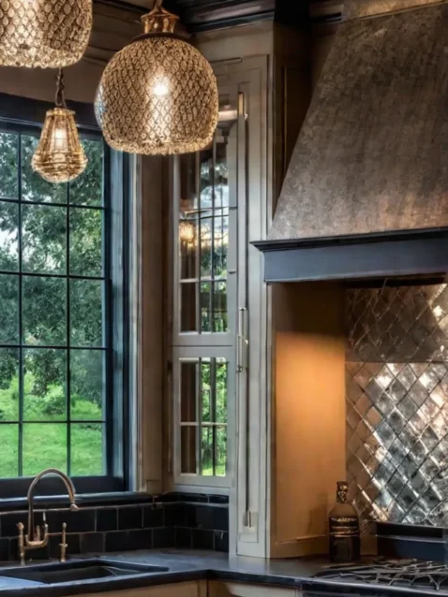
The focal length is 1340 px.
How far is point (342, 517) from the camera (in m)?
5.426
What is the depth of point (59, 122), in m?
3.779
